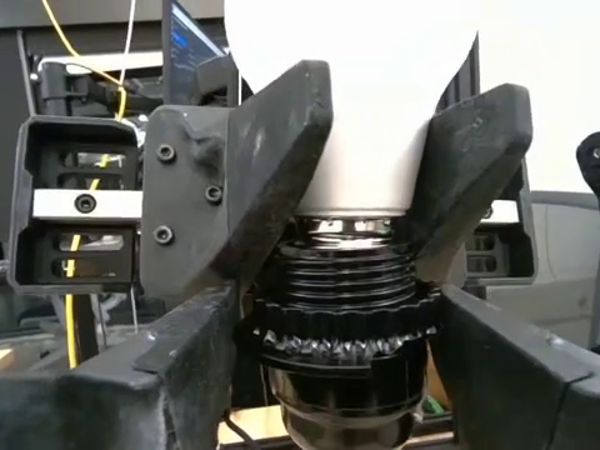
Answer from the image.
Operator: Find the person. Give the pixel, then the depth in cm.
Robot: No person visible.
Operator: Find the black socket and give the pixel.
Robot: column 343, row 328
